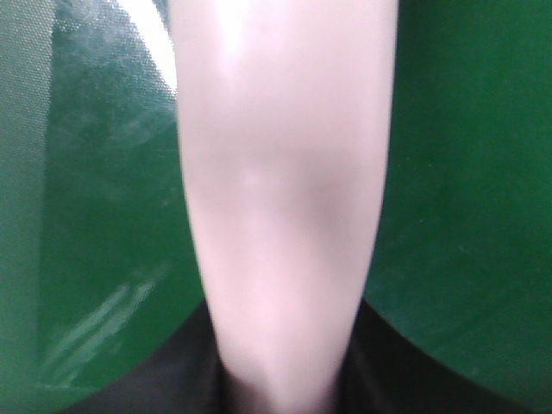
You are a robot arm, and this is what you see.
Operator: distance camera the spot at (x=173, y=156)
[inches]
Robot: It's 7.4 inches away.
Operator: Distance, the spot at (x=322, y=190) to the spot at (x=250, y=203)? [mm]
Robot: Straight line: 13 millimeters.
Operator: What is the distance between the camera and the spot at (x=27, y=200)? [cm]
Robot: It's 19.6 centimeters away.
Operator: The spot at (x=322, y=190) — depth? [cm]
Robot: The spot at (x=322, y=190) sits about 7.9 centimeters away.
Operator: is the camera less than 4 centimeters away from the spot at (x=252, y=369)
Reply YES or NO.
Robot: NO
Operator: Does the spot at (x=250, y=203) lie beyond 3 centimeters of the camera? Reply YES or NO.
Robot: YES
